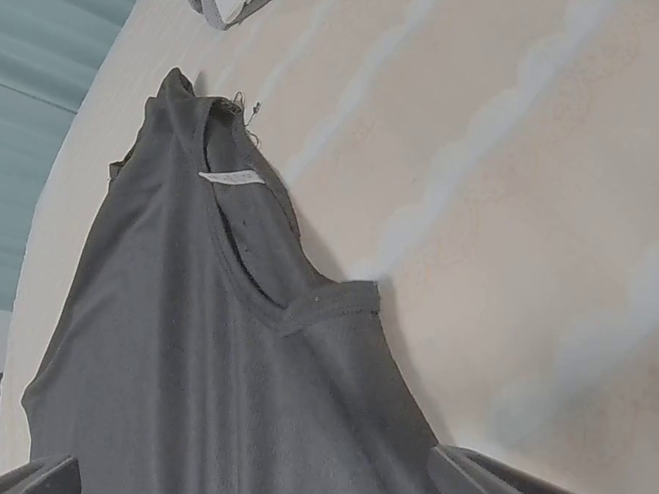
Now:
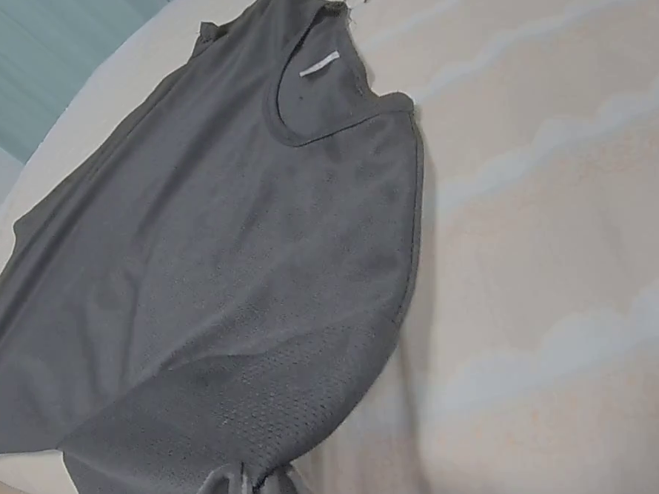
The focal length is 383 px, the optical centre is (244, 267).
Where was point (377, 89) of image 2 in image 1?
[316, 270]
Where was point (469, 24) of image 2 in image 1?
[396, 134]
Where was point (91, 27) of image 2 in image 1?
[16, 165]
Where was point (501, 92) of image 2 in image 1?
[481, 268]
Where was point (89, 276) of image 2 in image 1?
out of view
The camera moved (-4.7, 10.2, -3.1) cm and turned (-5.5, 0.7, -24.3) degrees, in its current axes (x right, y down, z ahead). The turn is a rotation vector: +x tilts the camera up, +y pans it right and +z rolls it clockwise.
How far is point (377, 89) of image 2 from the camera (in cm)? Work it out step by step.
Match in image 1: (316, 270)
Lens distortion: too large to triangulate
Depth ≈ 20.6 cm
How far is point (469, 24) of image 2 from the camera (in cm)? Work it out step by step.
Match in image 1: (396, 134)
Lens distortion: too large to triangulate
Depth ≈ 18.2 cm
